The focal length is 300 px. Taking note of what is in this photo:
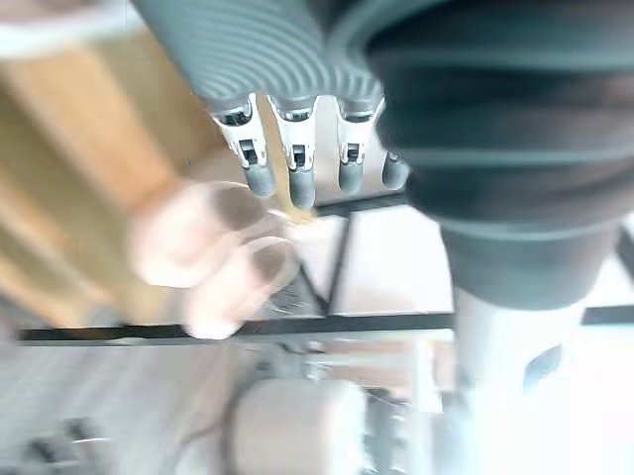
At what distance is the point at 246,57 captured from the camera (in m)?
0.068

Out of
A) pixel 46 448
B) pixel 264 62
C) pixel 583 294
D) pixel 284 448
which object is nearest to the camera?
pixel 264 62

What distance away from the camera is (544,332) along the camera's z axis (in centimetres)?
11.4

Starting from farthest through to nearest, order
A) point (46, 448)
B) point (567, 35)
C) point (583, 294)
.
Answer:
point (46, 448) → point (583, 294) → point (567, 35)

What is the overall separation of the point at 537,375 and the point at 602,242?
0.082 meters

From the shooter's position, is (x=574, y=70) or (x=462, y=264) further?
(x=462, y=264)

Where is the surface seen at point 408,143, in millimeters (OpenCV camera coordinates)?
(19, -23, 69)

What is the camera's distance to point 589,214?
0.063 metres

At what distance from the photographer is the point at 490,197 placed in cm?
6.5

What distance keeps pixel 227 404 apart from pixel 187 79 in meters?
1.144

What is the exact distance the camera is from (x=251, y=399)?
107.6cm

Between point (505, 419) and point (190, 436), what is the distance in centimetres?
97.6

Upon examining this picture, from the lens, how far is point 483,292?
10.6 cm

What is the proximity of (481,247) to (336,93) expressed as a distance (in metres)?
0.056

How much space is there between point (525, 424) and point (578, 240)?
0.119 meters

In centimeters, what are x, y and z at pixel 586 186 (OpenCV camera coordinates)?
(5.3, -1.2, 6.2)

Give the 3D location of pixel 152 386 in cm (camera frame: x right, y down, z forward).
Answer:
(-44.5, 36.2, 76.1)

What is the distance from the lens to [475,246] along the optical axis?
0.082 metres

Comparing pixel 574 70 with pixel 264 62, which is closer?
pixel 574 70

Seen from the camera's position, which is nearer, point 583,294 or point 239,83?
point 239,83

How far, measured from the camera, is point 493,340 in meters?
0.122

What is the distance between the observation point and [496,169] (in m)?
0.063

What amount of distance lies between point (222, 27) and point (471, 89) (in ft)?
0.164
